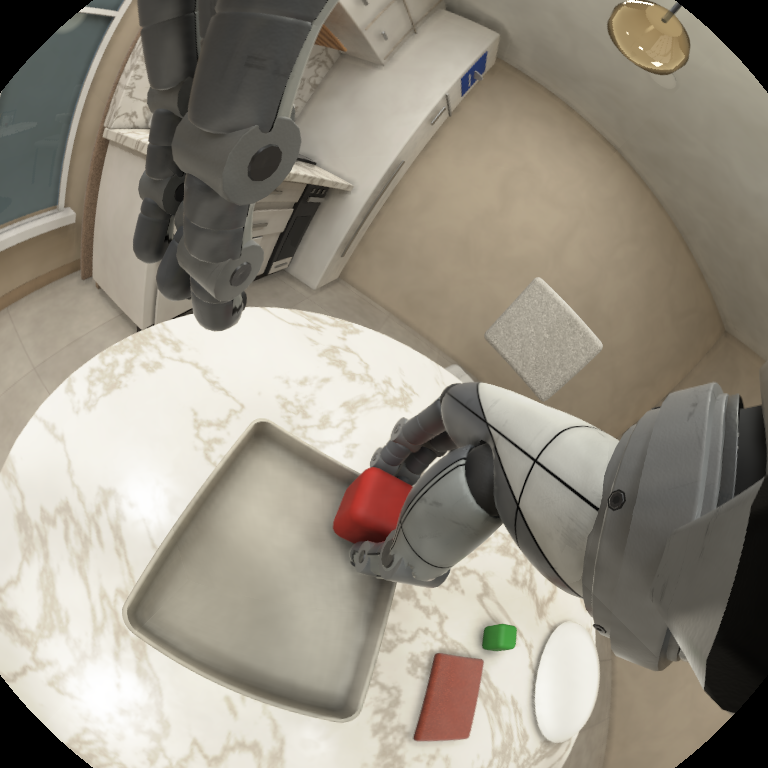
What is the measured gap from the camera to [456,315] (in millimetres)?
2616

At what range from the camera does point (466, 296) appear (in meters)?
2.495

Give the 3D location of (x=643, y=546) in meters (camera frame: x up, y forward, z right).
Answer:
(-0.025, 0.027, 0.040)

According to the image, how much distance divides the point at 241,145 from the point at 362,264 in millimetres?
2775

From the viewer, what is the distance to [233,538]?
0.424 feet

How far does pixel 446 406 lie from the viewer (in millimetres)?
122

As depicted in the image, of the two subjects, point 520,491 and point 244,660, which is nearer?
point 520,491

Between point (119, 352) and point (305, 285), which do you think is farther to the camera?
point (305, 285)

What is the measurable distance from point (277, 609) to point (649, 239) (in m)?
3.281

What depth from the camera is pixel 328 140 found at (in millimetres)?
1554

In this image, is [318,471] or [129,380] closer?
[318,471]

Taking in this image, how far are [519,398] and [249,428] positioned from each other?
148 millimetres

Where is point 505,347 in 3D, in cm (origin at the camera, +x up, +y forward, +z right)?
(17.6, 130.9, 58.5)

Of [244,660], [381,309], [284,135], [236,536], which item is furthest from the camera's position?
[381,309]

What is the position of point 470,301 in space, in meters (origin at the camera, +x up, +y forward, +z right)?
(0.756, 2.509, 0.793)

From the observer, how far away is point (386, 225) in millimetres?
2323

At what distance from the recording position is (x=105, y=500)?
177 millimetres

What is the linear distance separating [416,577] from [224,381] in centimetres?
36.8

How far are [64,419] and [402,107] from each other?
2.278 metres

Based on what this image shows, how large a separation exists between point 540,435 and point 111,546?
0.340 m

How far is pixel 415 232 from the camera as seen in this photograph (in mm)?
2300

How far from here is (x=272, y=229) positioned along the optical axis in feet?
5.039

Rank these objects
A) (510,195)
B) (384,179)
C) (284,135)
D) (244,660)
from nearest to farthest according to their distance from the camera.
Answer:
(284,135)
(244,660)
(384,179)
(510,195)
